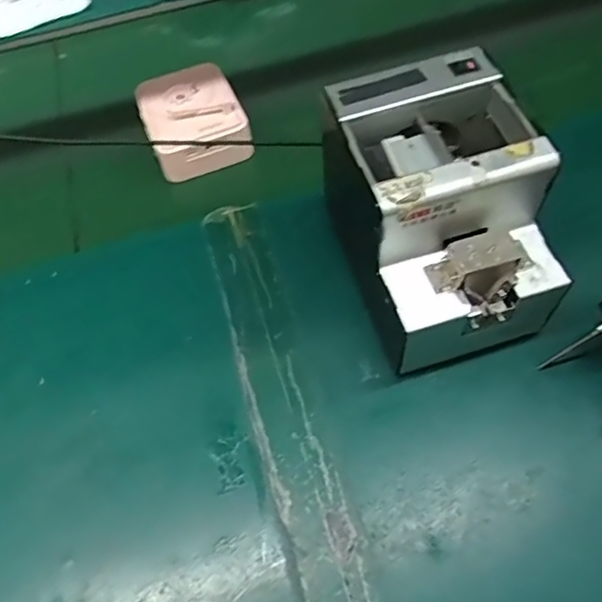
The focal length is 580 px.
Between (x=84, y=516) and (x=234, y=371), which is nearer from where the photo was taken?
(x=84, y=516)

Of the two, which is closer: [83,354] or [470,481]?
[470,481]

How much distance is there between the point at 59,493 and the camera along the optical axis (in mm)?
433

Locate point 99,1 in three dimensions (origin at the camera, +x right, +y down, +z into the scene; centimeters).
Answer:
(-27.2, -40.5, 77.7)

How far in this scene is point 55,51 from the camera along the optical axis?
0.744m

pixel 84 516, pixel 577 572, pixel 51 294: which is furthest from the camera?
pixel 51 294

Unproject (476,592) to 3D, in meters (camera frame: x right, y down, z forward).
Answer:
(0.116, 0.193, 0.381)

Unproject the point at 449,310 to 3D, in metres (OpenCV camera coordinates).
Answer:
(0.105, 0.007, 0.406)

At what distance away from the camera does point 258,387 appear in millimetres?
461

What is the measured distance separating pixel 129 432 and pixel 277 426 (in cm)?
11.8

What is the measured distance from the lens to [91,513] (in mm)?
422

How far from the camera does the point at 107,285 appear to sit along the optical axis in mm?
532

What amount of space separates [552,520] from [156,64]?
0.809m

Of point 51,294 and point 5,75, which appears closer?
point 51,294

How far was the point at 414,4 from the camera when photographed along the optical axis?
1.034 meters

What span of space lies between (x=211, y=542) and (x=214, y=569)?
0.057ft

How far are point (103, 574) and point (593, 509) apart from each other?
1.126 ft

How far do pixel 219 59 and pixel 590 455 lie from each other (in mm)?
782

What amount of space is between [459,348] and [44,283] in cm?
37.4

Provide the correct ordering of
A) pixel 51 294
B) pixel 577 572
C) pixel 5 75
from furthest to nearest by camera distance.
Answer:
pixel 5 75 → pixel 51 294 → pixel 577 572

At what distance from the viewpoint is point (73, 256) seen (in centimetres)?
55.3

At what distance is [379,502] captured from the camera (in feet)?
1.352

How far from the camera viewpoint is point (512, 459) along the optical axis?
41.7 cm
